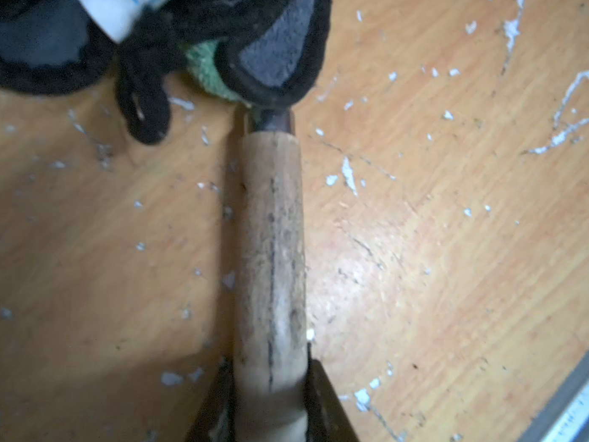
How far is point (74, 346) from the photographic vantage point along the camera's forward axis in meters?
0.084

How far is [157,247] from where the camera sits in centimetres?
9.1

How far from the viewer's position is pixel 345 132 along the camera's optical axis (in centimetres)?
11.0

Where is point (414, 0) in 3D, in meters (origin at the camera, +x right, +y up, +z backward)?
(0.048, 0.085, -0.120)

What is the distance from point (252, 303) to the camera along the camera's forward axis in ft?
0.271

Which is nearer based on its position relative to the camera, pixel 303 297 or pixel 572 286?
pixel 303 297

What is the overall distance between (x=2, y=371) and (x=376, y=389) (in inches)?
4.89

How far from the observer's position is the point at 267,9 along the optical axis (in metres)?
0.079

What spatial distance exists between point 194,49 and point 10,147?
0.066 meters

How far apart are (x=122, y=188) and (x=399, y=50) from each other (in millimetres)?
116

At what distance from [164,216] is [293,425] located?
0.230ft

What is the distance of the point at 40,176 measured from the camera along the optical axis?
8.3 cm

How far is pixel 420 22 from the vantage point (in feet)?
0.394

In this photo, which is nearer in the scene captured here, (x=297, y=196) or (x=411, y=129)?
(x=297, y=196)

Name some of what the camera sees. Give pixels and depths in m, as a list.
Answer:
- held sickle (271, 241): 0.084 m

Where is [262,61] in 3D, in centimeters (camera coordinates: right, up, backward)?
(-1.0, 4.5, -8.5)

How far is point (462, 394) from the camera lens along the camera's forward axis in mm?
121

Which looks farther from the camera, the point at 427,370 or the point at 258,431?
the point at 427,370
